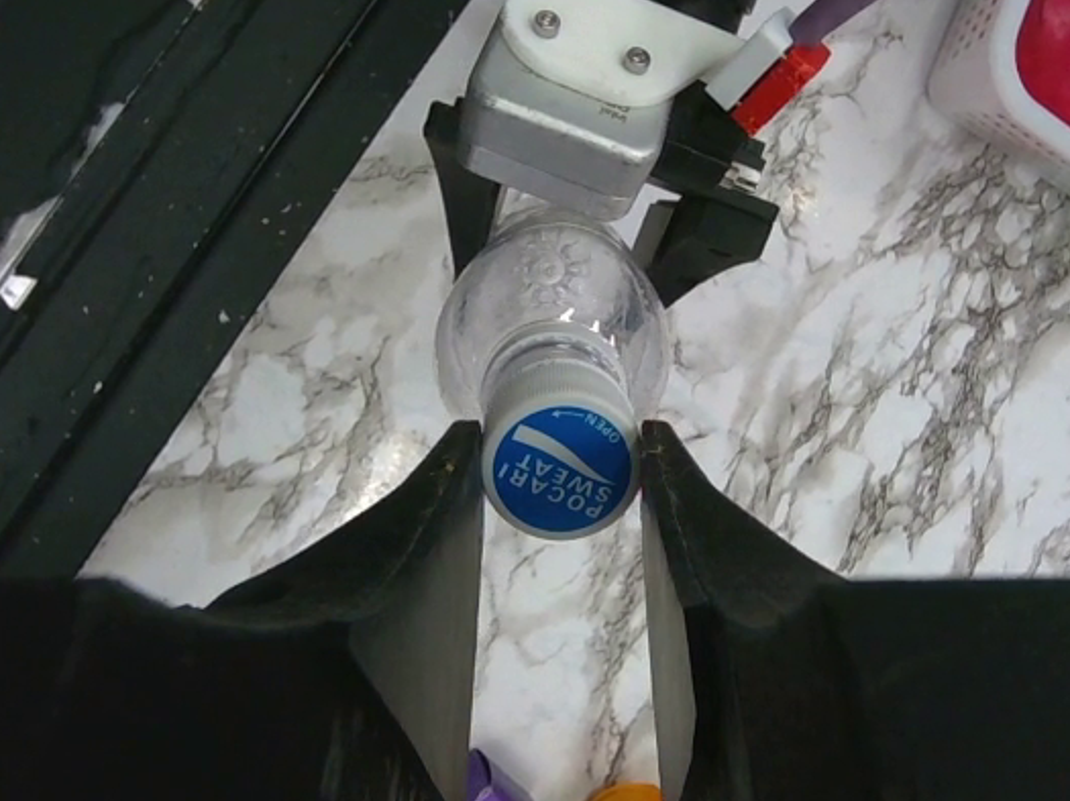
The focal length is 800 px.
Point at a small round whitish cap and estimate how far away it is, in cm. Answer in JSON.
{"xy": [559, 422], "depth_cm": 13.1}
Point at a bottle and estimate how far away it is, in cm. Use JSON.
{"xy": [549, 341], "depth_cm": 15.3}
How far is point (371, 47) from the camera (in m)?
0.406
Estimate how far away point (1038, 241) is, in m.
0.538
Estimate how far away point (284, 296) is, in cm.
39.8
